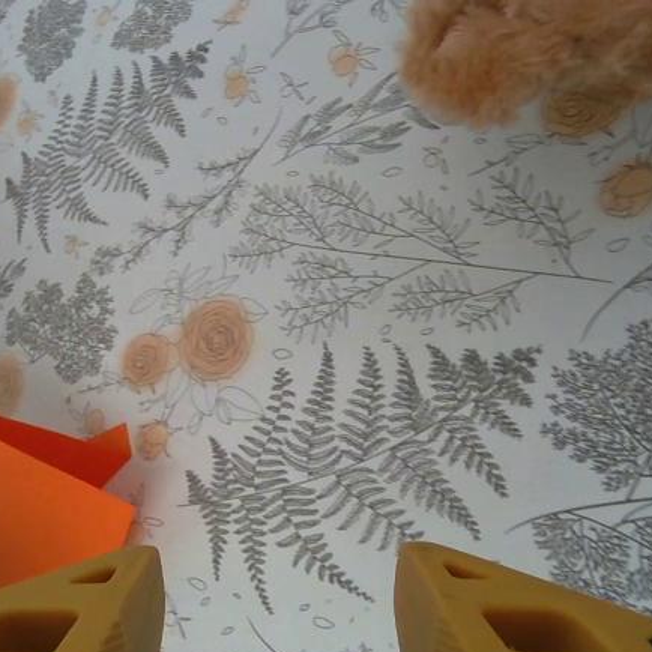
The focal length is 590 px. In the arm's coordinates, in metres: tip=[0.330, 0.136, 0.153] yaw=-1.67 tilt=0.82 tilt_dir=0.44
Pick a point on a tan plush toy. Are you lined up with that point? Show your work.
Tan plush toy: pixel (479, 59)
Spot straight below the gripper: (463, 528)
Offset right in the picture ≈ 0.027 m
Offset up in the picture ≈ 0.140 m
Picture right, in the arm's axes = (cos(yaw), sin(yaw)) = (cos(-1.67), sin(-1.67)) = (-0.099, -0.995)
Picture up, in the arm's axes = (-sin(yaw), cos(yaw)) = (0.995, -0.099)
Move = offset right × picture right + offset up × picture up = 0.027 × (-0.099, -0.995) + 0.140 × (0.995, -0.099) = (0.137, -0.041) m
Goal = tip + move = (0.330, 0.136) + (0.137, -0.041) = (0.467, 0.095) m
Length of the move = √(0.137² + (-0.041)²) = 0.143 m
Lined up (within 0.02 m)? 0.143 ≥ 0.02, so no
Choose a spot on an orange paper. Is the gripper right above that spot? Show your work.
Orange paper: pixel (20, 511)
Spot straight below the gripper: (463, 528)
Offset right in the picture ≈ -0.186 m
Offset up in the picture ≈ 0.005 m
Picture right, in the arm's axes = (cos(yaw), sin(yaw)) = (cos(-1.67), sin(-1.67)) = (-0.099, -0.995)
Picture up, in the arm's axes = (-sin(yaw), cos(yaw)) = (0.995, -0.099)
Move = offset right × picture right + offset up × picture up = -0.186 × (-0.099, -0.995) + 0.005 × (0.995, -0.099) = (0.023, 0.185) m
Goal = tip + move = (0.330, 0.136) + (0.023, 0.185) = (0.353, 0.321) m
Length of the move = √(0.023² + 0.185²) = 0.186 m
Lined up (within 0.02 m)? 0.186 ≥ 0.02, so no
